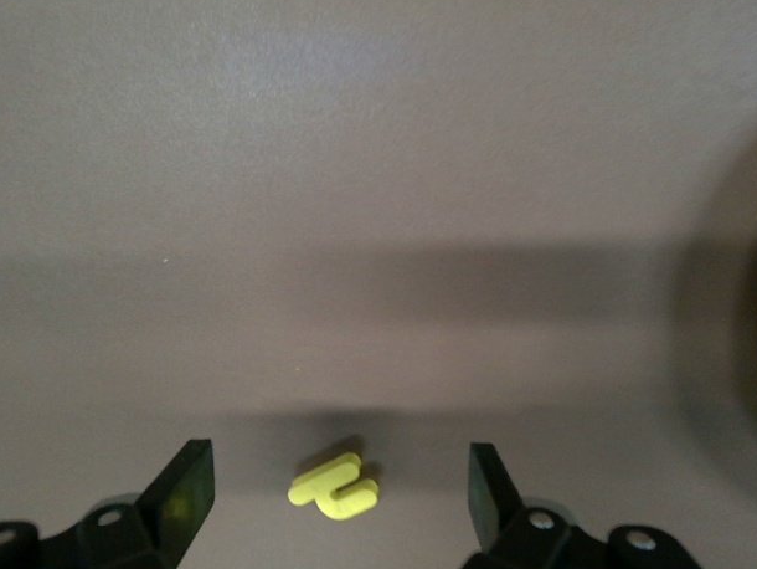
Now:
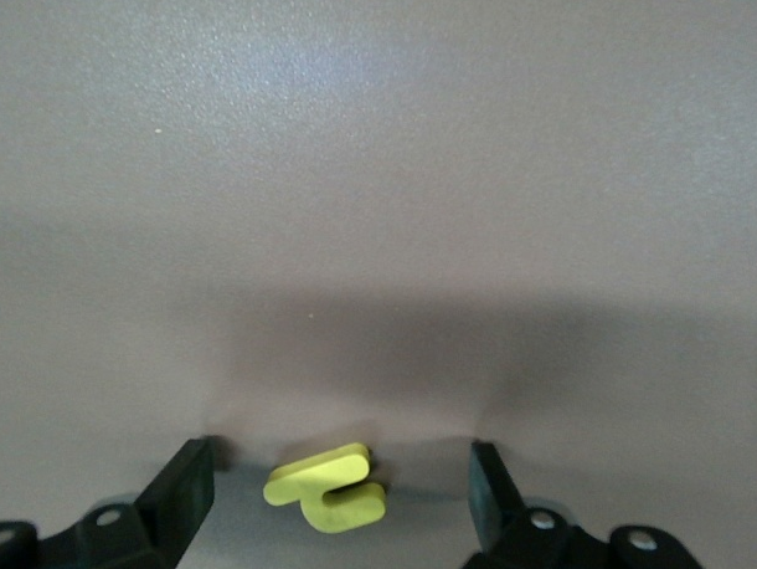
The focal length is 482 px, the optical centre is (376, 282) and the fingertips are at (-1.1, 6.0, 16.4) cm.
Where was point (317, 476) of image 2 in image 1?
[323, 481]
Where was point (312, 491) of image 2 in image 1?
[321, 491]
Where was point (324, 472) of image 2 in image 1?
[328, 478]
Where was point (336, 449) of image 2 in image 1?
[334, 459]
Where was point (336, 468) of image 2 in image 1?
[336, 474]
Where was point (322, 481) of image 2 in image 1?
[327, 484]
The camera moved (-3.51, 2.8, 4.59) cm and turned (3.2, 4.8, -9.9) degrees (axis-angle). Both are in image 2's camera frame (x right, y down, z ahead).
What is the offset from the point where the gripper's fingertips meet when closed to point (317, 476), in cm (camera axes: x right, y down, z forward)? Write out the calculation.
Same point in image 1: (323, 481)
Lens distortion: small
Without the rotation = (323, 481) rotated by (-3.2, -4.8, 9.9) degrees = (243, 500)
Disparity in x = 243 - 317 = -74 px
Pixels from centre = 243 - 376 = -133 px
Depth = (focal length * move right - pixels from centre * move ahead) / disparity = (482 * (-3.51) - (-133) * 4.59) / (-74) = (-1691.82 - (-610.47)) / (-74) = -1081.35 / (-74) = 14.6 cm
Right of the camera = (x - centre x) * depth / focal length = (317 - 376) * 14.6 / 482 = -1.8 cm
Down from the camera = (y - centre y) * depth / focal length = (476 - 282) * 14.6 / 482 = 5.9 cm
From the fingertips = (right, down, depth) - fingertips = (-1.8, 5.9, 14.6) - (-1.1, 6.0, 16.4) = (-0.7, -0.1, -1.8) cm
Between the fingers? yes
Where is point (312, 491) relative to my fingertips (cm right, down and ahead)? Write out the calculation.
Same point in image 1: (321, 491)
Lens distortion: small
Without the rotation = (321, 491) rotated by (-3.2, -4.8, 9.9) degrees = (239, 511)
Disparity in x = 239 - 312 = -73 px
Pixels from centre = 239 - 376 = -137 px
Depth = (focal length * move right - pixels from centre * move ahead) / disparity = (482 * (-3.51) - (-137) * 4.59) / (-73) = (-1691.82 - (-628.83)) / (-73) = -1062.99 / (-73) = 14.6 cm
Right of the camera = (x - centre x) * depth / focal length = (312 - 376) * 14.6 / 482 = -1.9 cm
Down from the camera = (y - centre y) * depth / focal length = (491 - 282) * 14.6 / 482 = 6.3 cm
From the fingertips = (right, down, depth) - fingertips = (-1.9, 6.3, 14.6) - (-1.1, 6.0, 16.4) = (-0.8, 0.3, -1.8) cm
Between the fingers? yes
